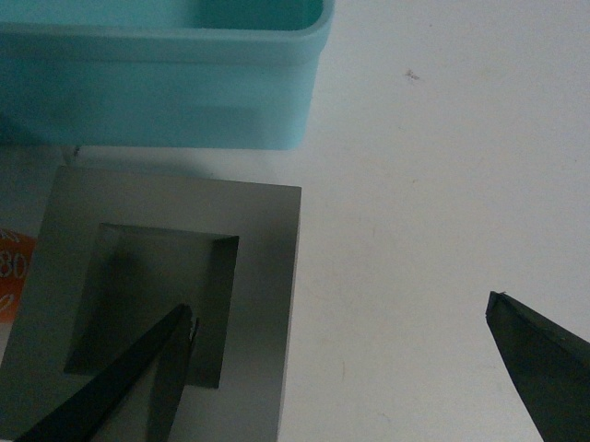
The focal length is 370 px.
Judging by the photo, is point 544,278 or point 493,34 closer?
point 544,278

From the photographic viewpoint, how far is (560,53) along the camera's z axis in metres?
0.250

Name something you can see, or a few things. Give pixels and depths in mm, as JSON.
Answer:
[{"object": "square-recess cube", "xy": [263, 276], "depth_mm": 129}]

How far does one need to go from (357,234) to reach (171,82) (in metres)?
0.127

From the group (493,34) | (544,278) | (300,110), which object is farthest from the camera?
(493,34)

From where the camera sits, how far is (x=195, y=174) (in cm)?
22.6

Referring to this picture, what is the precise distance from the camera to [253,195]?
0.138 metres

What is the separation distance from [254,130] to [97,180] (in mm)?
90

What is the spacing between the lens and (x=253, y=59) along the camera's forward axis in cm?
14.1

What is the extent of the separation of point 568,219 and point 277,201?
19.1 centimetres

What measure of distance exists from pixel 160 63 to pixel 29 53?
0.050 m

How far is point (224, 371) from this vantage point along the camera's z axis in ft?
0.394

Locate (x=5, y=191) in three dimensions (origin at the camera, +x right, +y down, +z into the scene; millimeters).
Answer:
(-178, -21, 222)

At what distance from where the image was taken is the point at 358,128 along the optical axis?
23.5 centimetres

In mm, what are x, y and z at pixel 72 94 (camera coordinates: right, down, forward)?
(-103, -60, 167)

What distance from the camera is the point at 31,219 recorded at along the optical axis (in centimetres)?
21.8

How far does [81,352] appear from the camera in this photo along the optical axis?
0.417 feet

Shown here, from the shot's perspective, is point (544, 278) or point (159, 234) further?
point (544, 278)
